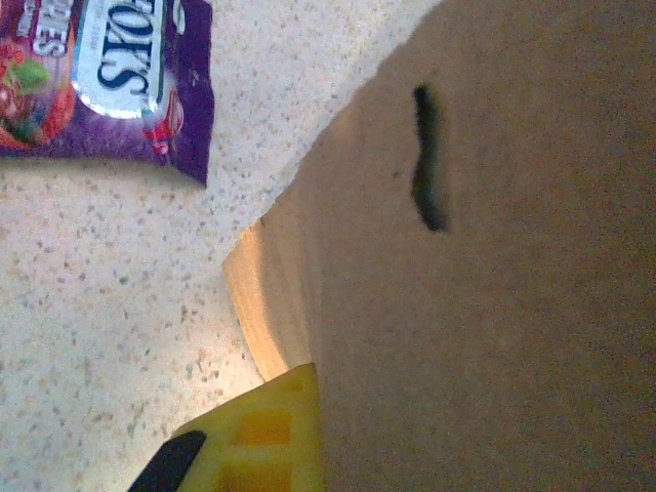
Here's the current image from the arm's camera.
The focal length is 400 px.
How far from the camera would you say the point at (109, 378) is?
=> Close to 144 mm.
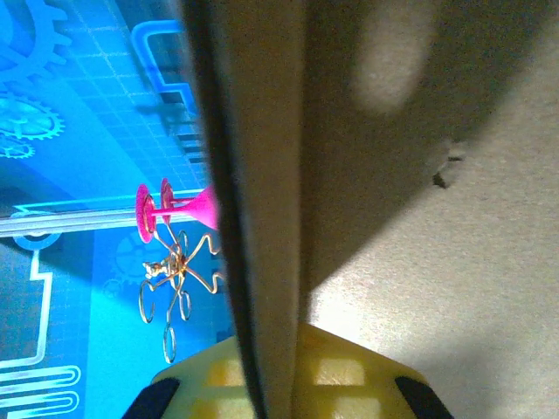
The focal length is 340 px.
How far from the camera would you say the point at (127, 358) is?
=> Close to 788 mm.
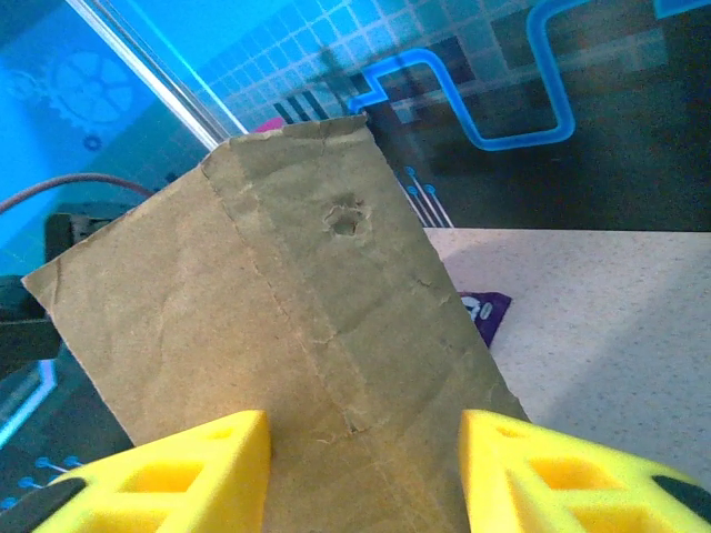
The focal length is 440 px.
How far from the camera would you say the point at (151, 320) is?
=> Close to 101 mm.
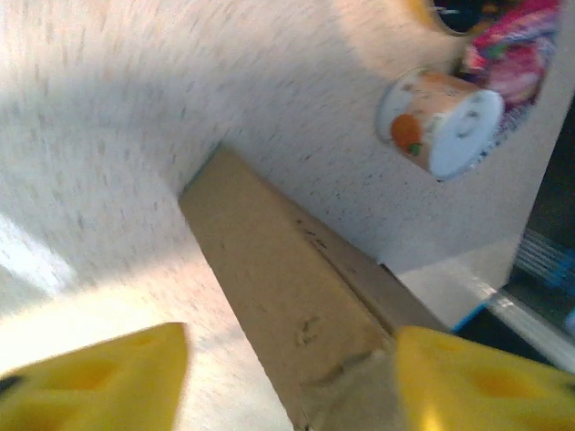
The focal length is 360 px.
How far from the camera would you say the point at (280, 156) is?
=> Close to 266 mm.
